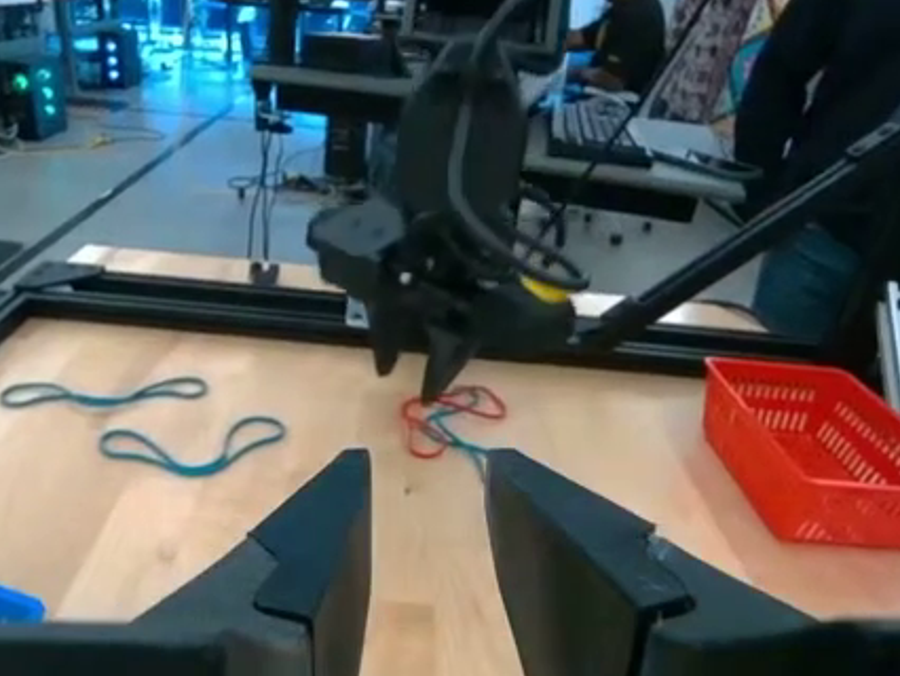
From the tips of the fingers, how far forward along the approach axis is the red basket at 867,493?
The red basket at 867,493 is 0.248 meters ahead.
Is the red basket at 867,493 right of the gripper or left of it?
Hmm, right.
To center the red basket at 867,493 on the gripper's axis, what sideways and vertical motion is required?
Move 0.276 meters right and 0.143 meters down.
